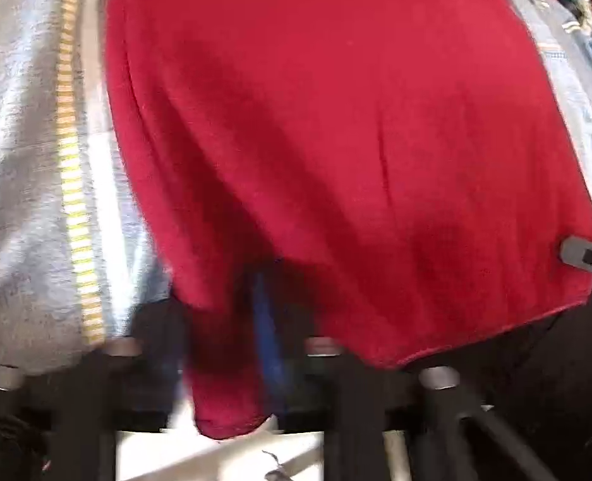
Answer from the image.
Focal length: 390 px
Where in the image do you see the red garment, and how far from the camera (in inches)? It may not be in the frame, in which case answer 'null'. column 318, row 71, 6.2 in
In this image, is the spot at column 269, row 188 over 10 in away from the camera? no
